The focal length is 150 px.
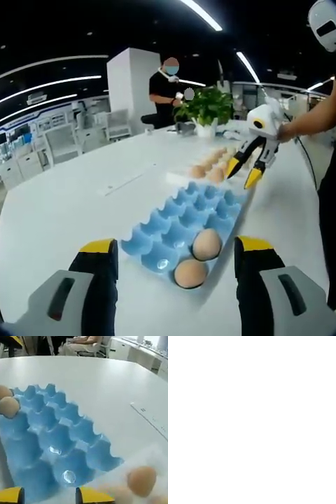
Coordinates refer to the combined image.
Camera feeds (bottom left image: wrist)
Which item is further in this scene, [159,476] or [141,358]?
[141,358]

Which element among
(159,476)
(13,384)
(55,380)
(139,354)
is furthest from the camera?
(139,354)

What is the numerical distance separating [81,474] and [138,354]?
347.7 centimetres

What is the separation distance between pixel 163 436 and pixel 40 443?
0.302 meters

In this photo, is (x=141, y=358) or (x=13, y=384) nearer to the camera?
(x=13, y=384)

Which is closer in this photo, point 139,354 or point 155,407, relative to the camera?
point 155,407

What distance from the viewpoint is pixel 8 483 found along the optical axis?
0.519ft

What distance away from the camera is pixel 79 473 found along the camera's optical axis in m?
0.175

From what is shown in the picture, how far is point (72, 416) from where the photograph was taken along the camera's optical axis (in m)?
0.260

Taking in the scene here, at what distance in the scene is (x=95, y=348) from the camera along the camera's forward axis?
2030 millimetres

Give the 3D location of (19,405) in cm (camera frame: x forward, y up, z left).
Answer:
(22.7, 2.4, 10.6)

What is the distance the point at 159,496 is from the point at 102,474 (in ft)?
0.268

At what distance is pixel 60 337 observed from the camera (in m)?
2.022

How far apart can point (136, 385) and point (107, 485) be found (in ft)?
1.657

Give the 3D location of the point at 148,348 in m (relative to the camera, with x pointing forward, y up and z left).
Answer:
(4.629, 2.572, -2.524)

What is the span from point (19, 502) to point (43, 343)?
2279mm

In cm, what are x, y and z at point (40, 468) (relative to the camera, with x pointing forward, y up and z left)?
(15.9, -5.7, 4.9)

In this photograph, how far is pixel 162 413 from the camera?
1.407ft

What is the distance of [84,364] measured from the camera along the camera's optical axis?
63.6cm

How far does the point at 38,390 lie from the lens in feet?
1.013

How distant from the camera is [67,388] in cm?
39.9

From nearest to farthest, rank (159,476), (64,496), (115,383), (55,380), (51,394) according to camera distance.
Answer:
(64,496) → (159,476) → (51,394) → (55,380) → (115,383)

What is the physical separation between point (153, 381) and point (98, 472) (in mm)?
687
